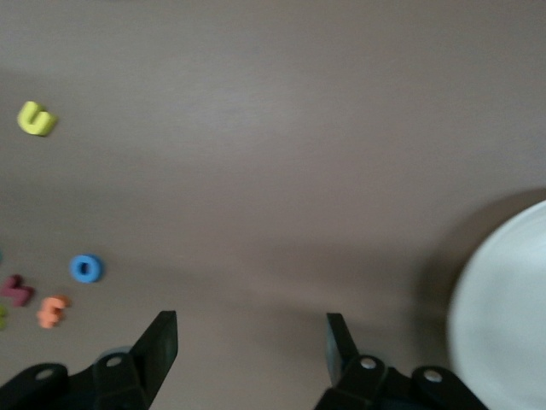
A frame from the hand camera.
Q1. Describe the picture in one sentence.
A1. A black two-fingered gripper is seen over a plain greyish-brown surface with small colourful letter-like pieces on the left and part of a round white object on the right.

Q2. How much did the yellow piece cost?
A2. I can't tell its price from the photo.

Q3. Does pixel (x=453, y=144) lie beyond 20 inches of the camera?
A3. no

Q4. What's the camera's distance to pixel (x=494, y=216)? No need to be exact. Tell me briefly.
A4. Maybe 10 inches.

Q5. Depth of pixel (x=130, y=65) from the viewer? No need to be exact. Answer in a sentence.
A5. It's roughly 11 inches from the lens.

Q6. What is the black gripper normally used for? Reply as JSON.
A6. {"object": "black gripper", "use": "grasping and holding objects"}

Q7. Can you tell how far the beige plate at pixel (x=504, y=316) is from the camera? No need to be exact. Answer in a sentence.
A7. I'd say 10 inches.

